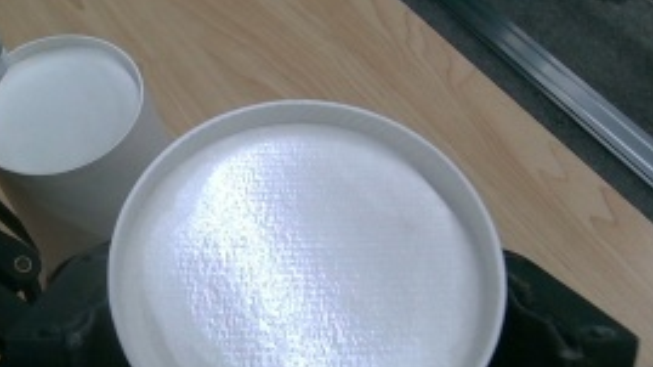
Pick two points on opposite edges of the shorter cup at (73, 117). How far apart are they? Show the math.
True size ~ 6.0 cm
Edges: (15, 208), (118, 49)
Size in the image = sqrt((118 - 15)**2 + (208 - 49)**2) = 189 px
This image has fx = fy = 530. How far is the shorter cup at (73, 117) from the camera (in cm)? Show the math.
Distance from the camera = focal length * true size / size in the image = 530 * 6.0 / 189 = 16.8 cm
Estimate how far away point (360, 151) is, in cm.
8.8
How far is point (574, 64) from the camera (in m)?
1.180
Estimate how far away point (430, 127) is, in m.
0.336
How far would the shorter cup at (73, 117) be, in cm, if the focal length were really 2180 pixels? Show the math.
Distance from the camera = focal length * true size / size in the image = 2180 * 6.0 / 189 = 69.2 cm
